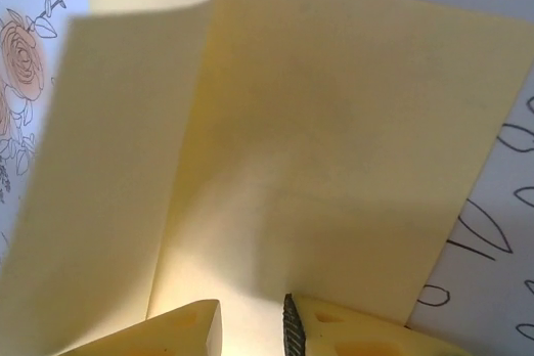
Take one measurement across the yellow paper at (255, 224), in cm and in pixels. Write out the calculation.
True span ~ 6.6 cm
Edges: (40, 150), (422, 282)
Span in the image = sqrt((422 - 40)**2 + (282 - 150)**2) = 404 px
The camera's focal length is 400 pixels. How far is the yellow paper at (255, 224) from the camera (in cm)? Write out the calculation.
Depth = focal length * true span / span in the image = 400 * 6.6 / 404 = 6.5 cm
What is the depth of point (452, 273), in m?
0.067
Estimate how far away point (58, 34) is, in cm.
11.5
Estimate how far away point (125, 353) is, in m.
0.067
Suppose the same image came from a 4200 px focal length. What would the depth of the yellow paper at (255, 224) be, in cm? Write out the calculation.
Depth = focal length * true span / span in the image = 4200 * 6.6 / 404 = 68.6 cm
